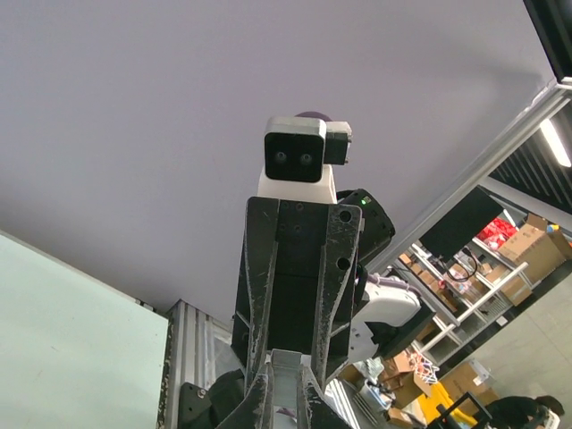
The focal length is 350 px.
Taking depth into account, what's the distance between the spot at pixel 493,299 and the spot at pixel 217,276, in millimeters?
3321 mm.
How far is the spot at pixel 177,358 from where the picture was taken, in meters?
0.564 m.
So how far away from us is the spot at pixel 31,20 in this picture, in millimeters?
495 mm.
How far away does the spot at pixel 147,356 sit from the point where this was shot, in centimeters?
50.0 cm.
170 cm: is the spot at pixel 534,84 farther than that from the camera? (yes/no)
No.
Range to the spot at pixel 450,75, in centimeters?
67.9 cm.
